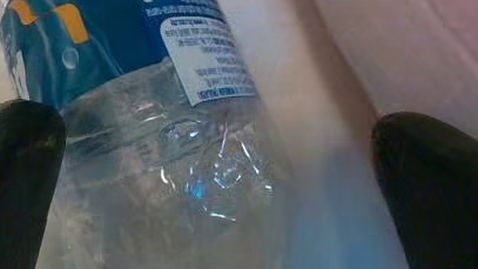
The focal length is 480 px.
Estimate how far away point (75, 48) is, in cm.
10.8
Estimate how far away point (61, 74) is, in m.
0.109
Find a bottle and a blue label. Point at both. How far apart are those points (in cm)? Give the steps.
Bottle: pixel (173, 196), depth ≈ 10.0 cm
Blue label: pixel (118, 5), depth ≈ 10.7 cm
Difference in the image plane ≈ 4.3 cm
Depth difference = 10.7 − 10.0 = 0.7 cm
Distance = √(difference in the image plane² + depth difference²) = √(4.3² + 0.7²) = 4.4 cm
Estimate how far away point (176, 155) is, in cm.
10.2
